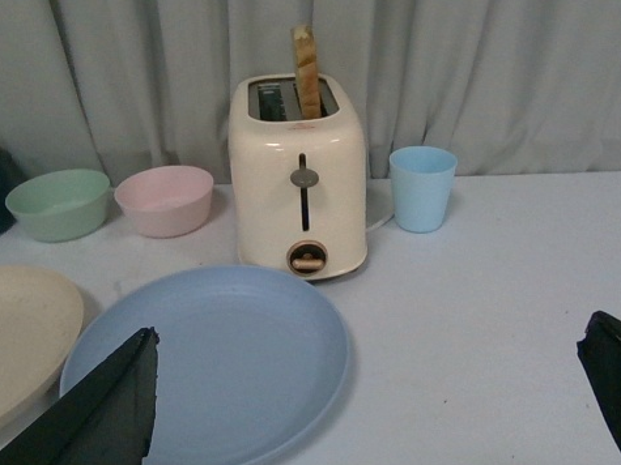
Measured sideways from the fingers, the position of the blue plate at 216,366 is 8 cm left.
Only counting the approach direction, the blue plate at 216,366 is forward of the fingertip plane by 24 cm.
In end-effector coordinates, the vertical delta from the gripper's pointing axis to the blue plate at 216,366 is 26 cm down.
